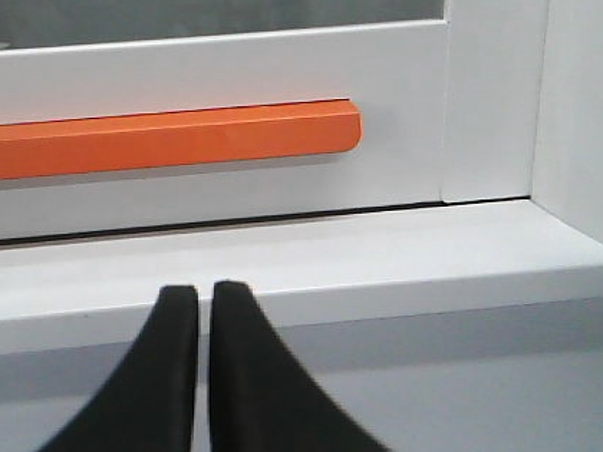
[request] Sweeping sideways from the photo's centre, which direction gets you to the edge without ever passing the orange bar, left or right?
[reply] Right.
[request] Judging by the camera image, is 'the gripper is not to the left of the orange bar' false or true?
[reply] True.
